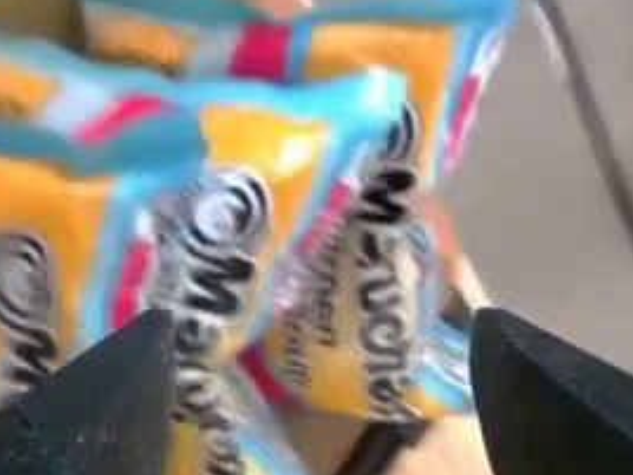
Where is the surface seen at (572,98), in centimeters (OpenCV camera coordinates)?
(63.6, -34.9, 195.4)

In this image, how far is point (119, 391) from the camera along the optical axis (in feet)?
0.252

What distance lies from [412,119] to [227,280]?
0.192ft

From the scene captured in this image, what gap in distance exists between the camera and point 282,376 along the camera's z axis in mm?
219

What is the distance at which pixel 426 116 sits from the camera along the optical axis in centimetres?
18.2

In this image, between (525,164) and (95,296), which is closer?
(95,296)

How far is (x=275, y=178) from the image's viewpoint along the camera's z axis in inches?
6.24

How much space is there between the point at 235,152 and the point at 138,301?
0.117ft

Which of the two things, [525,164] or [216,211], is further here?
[525,164]

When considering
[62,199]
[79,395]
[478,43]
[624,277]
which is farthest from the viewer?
[624,277]

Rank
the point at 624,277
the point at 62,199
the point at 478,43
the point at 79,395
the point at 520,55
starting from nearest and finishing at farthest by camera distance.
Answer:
the point at 79,395, the point at 62,199, the point at 478,43, the point at 520,55, the point at 624,277

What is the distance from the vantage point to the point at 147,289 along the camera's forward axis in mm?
154

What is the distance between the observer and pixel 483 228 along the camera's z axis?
1.826 meters

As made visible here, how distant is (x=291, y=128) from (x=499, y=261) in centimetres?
179.1

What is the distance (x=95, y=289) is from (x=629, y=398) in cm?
10.1

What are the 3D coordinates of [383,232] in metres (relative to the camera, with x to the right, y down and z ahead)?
(0.016, -0.001, 0.193)

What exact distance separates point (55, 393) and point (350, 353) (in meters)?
0.137

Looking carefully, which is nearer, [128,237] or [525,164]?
[128,237]

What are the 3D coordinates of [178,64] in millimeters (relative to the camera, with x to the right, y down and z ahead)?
(-34, -42, 185)

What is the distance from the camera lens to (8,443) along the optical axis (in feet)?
0.217

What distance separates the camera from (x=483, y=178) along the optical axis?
178.7 centimetres

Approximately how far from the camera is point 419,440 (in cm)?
34.1
